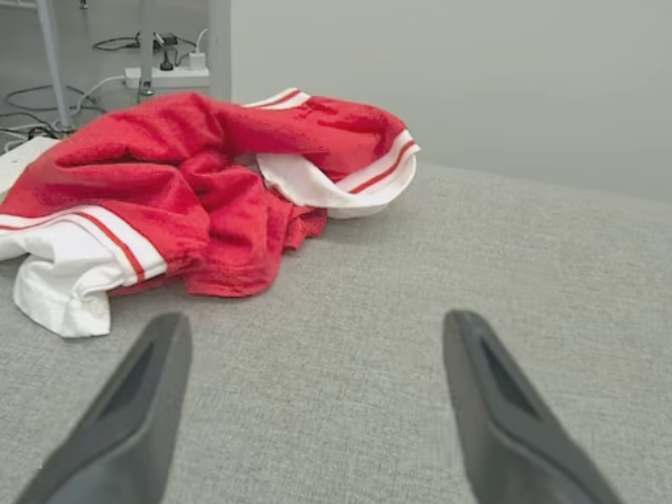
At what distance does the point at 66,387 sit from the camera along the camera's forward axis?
0.870 feet

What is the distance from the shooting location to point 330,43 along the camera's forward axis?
0.741 meters

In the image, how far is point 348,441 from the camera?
0.253 metres

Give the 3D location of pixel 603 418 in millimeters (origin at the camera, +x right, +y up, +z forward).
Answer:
(112, -70, 273)

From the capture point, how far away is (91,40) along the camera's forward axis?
6.992 feet

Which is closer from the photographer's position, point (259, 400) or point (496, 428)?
point (496, 428)

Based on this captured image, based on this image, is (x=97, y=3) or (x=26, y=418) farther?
(x=97, y=3)

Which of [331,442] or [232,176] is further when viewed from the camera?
[232,176]

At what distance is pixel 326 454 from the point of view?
0.247 m

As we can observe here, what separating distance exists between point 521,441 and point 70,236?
10.44 inches

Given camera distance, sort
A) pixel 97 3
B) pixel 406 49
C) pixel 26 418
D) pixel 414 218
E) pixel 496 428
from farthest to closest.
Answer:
pixel 97 3 → pixel 406 49 → pixel 414 218 → pixel 26 418 → pixel 496 428

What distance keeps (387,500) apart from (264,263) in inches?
5.35

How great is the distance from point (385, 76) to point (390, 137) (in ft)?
1.227

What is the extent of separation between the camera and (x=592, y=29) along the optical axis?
655mm

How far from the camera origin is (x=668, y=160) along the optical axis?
691 mm

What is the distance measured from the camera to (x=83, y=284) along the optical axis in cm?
28.6

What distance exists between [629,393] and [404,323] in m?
0.104

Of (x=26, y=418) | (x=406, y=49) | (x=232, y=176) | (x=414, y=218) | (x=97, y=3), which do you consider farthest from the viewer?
(x=97, y=3)

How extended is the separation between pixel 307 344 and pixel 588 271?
175 millimetres

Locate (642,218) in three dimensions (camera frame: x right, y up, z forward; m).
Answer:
(0.208, 0.022, 0.451)

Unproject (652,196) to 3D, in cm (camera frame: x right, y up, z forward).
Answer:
(33.8, 5.9, 71.0)

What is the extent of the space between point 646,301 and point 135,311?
0.266 meters

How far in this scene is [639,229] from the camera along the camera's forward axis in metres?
0.432
